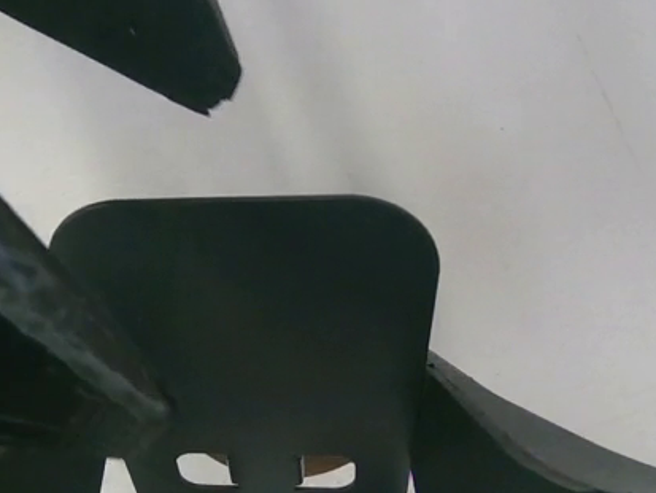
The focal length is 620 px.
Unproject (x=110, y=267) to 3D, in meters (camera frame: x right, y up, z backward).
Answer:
(-0.037, -0.004, -0.101)

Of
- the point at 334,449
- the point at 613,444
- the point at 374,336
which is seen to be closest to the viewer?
the point at 374,336

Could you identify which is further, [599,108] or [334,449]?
[599,108]

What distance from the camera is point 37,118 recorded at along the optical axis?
326 mm

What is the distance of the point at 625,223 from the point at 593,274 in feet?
0.104

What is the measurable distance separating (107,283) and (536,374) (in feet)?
0.897

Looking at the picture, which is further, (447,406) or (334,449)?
(334,449)

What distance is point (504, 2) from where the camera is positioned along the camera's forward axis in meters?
0.350

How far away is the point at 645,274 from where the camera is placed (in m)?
0.337

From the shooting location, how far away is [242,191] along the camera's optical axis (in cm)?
32.8

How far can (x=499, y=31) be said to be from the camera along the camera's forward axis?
1.140 feet

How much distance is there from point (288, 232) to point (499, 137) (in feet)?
0.875

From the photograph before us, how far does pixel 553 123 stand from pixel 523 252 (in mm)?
70

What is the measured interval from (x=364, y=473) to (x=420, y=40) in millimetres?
261

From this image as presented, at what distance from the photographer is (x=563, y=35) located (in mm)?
349

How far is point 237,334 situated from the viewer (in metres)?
0.111

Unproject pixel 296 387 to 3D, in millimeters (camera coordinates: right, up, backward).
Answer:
(-6, -28, -122)

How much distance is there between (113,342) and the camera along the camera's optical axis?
0.064 metres

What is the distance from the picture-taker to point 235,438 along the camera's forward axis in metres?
0.135

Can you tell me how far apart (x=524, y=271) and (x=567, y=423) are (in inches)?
3.20

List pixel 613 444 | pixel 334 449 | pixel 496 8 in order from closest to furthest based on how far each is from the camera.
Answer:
1. pixel 334 449
2. pixel 613 444
3. pixel 496 8

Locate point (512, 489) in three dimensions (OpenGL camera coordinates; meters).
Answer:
(0.025, -0.033, -0.084)
